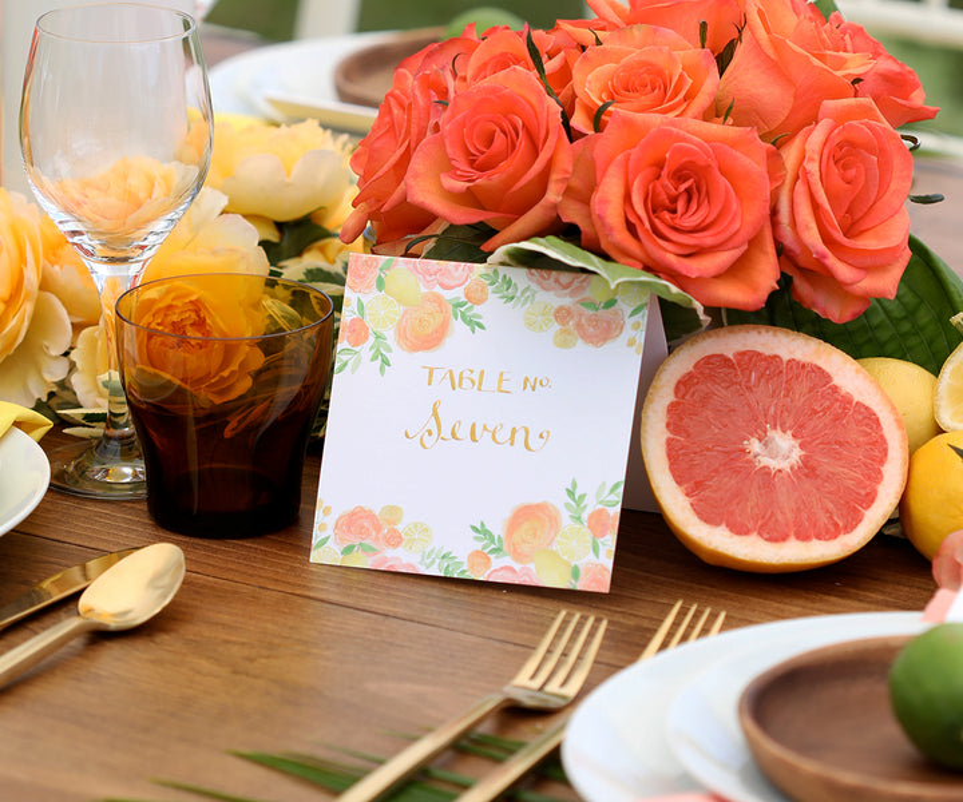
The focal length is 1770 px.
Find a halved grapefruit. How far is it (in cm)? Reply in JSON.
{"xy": [771, 449], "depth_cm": 75.0}
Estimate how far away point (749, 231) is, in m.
0.710
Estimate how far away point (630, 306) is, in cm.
73.4
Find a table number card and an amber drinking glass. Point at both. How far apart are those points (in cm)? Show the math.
Table number card: at (479, 421), depth: about 74.1 cm
Amber drinking glass: at (225, 397), depth: about 74.0 cm
Offset in the image plane: about 10.7 cm
Depth offset = 74.1 - 74.0 = 0.1 cm
Distance = sqrt(offset in the image plane^2 + depth offset^2) = sqrt(10.7^2 + 0.1^2) = 10.7 cm
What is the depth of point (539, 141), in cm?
72.2
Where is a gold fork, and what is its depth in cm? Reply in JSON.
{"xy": [558, 727], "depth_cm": 62.9}
